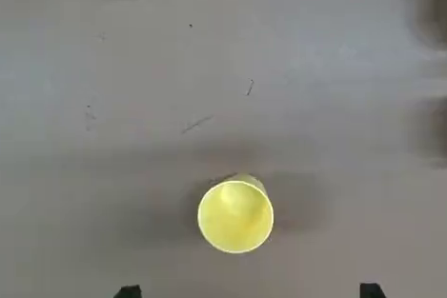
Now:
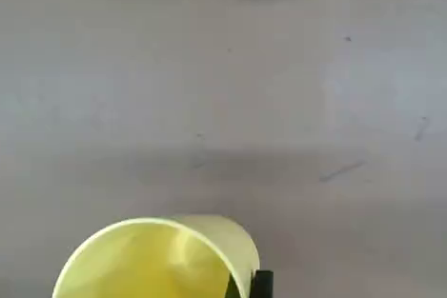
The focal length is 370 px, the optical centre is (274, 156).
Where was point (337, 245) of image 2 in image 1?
[201, 177]
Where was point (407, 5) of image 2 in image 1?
out of view
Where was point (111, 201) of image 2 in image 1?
[24, 163]
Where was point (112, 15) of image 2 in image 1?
[4, 14]
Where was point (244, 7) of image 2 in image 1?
[111, 4]
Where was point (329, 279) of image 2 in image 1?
[198, 203]
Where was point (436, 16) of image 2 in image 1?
[250, 6]
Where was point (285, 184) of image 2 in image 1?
[158, 136]
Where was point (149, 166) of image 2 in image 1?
[51, 132]
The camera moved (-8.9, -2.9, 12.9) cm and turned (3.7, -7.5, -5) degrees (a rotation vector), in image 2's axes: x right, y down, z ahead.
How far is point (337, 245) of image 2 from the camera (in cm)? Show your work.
Same point in image 1: (201, 177)
Lens distortion: small
Without the rotation = (201, 177) rotated by (-3.7, 7.5, 5) degrees = (247, 196)
Shift in x = 247 − 337 = -90 px
Pixels from centre = 247 − 274 = -27 px
Depth = (focal length × move right − pixels from centre × move ahead) ÷ shift = (370 × (-8.9) − (-27) × 12.9) ÷ (-90) = (-3293 − (-348.3)) ÷ (-90) = -2944.7 ÷ (-90) = 32.7 cm
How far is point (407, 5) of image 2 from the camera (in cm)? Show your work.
Same point in image 1: out of view, so can't triangulate
Depth ≈ 29.9 cm
